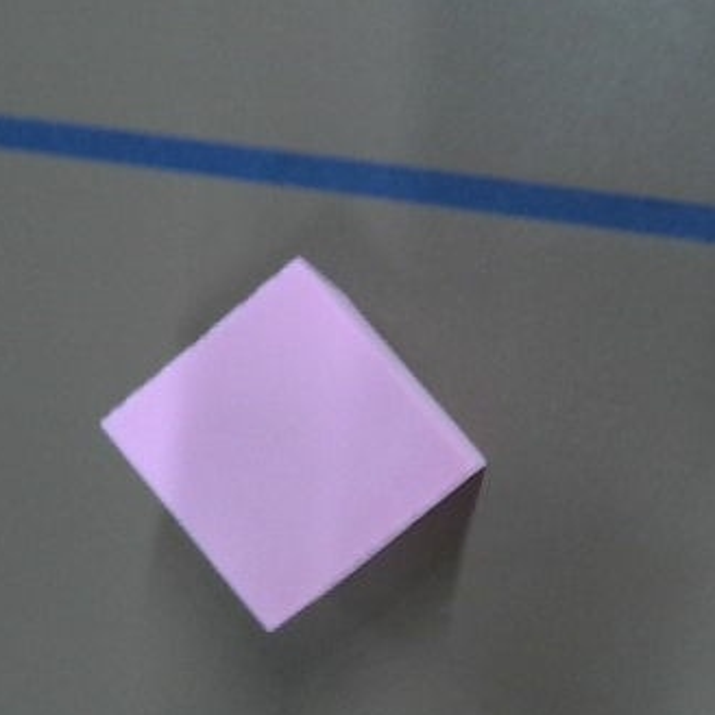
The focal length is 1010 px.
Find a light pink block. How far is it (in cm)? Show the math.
Location: (286, 437)
Endpoints: (205, 337), (378, 548)
Size in pixels = sqrt((378 - 205)^2 + (548 - 337)^2) = 273 px
Actual size ≈ 6.4 cm
Depth = focal length * actual size / size in pixels = 1010 * 6.4 / 273 = 23.7 cm
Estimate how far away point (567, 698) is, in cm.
29.2
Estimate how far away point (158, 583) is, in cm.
30.6
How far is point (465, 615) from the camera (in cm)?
29.5
